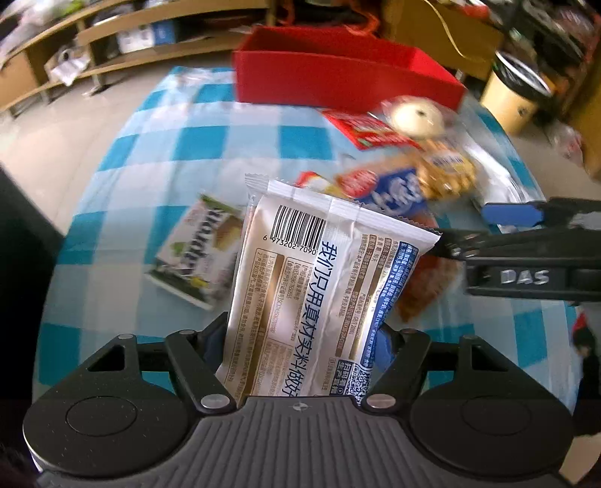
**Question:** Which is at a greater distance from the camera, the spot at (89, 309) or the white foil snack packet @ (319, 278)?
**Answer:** the spot at (89, 309)

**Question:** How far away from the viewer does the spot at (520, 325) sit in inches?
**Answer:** about 7.8in

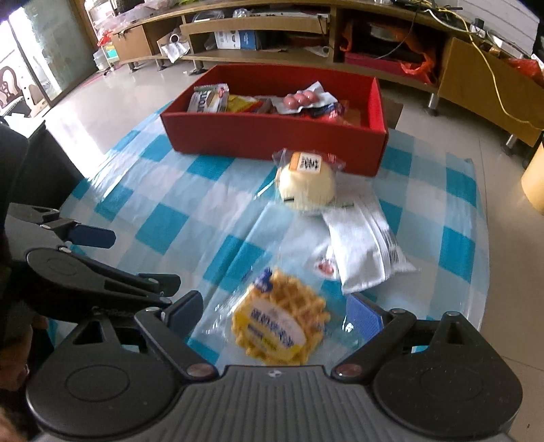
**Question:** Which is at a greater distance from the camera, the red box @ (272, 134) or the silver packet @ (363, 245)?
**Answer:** the red box

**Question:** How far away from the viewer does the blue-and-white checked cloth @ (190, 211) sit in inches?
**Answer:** about 11.0in

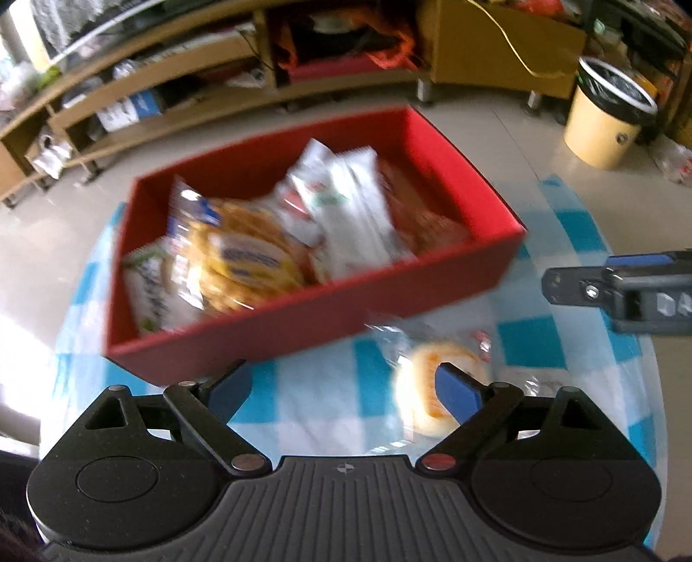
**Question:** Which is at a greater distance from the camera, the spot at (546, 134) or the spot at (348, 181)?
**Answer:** the spot at (546, 134)

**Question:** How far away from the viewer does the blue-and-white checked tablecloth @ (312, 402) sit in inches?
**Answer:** about 8.0in

